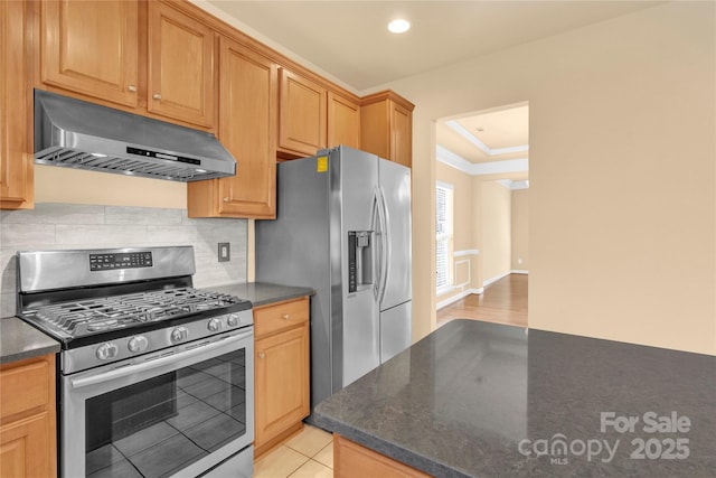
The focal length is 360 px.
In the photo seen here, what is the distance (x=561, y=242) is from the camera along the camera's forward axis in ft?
9.14

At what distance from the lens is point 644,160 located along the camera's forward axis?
8.13 feet

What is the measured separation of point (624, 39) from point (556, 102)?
0.55m

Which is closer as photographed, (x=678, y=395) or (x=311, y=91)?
(x=678, y=395)

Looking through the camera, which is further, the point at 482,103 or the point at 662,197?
the point at 482,103

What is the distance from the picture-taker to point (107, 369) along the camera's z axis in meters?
1.34

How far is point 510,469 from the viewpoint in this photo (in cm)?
56

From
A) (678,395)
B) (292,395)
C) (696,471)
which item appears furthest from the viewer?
(292,395)

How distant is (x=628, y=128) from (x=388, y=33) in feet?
6.00

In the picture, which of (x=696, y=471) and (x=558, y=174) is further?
(x=558, y=174)

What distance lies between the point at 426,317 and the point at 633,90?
2.37 meters

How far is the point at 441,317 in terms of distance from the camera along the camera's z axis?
18.1ft

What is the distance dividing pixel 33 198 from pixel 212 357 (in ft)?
3.23

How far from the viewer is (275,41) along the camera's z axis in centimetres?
286

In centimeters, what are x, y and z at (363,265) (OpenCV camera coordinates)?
(4, 19, 253)

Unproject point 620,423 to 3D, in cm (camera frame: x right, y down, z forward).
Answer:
(49, 35, 68)

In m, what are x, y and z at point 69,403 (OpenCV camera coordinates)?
(-1.00, 0.57, 1.26)

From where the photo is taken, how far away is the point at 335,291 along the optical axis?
230cm

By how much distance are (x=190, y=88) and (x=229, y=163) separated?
46cm

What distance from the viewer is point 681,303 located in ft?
7.77

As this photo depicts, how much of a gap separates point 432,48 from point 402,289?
1971 millimetres

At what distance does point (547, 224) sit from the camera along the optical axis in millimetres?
2838

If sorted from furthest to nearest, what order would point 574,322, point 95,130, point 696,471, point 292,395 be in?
point 574,322
point 292,395
point 95,130
point 696,471
